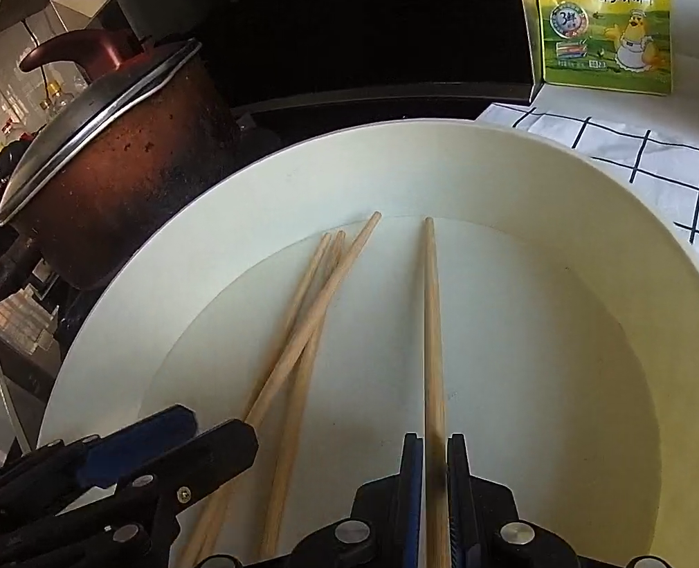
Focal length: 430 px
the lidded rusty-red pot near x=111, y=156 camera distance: 0.211 m
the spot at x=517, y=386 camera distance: 0.152 m
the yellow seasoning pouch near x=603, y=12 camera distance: 0.277 m
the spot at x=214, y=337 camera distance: 0.239 m
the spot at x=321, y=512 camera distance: 0.149 m
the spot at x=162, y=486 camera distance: 0.100 m
